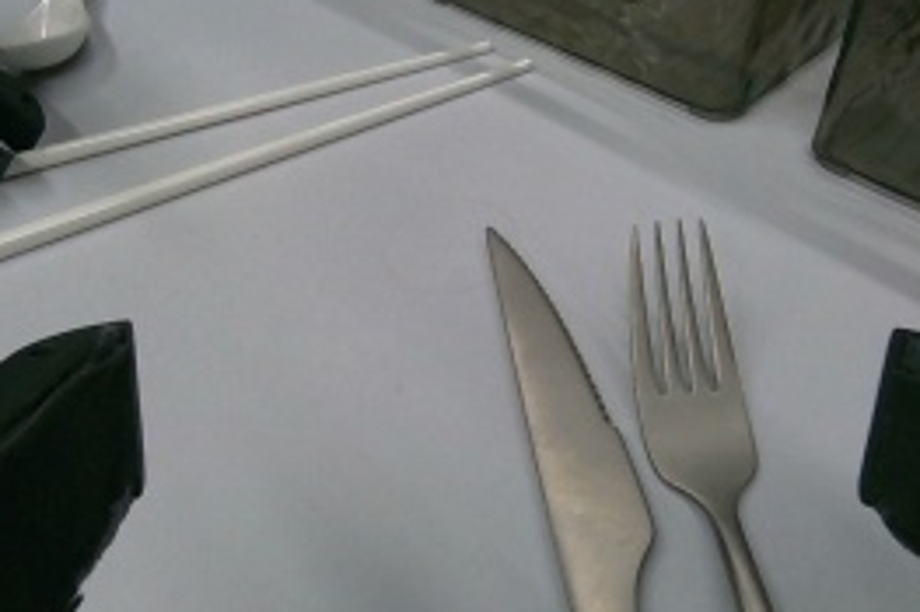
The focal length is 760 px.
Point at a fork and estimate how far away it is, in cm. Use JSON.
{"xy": [687, 386], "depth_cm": 17.7}
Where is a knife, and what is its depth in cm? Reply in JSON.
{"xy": [589, 484], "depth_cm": 16.4}
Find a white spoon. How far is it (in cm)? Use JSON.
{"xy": [43, 36], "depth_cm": 32.0}
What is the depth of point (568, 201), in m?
0.226
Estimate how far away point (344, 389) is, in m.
0.191
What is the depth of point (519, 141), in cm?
24.7
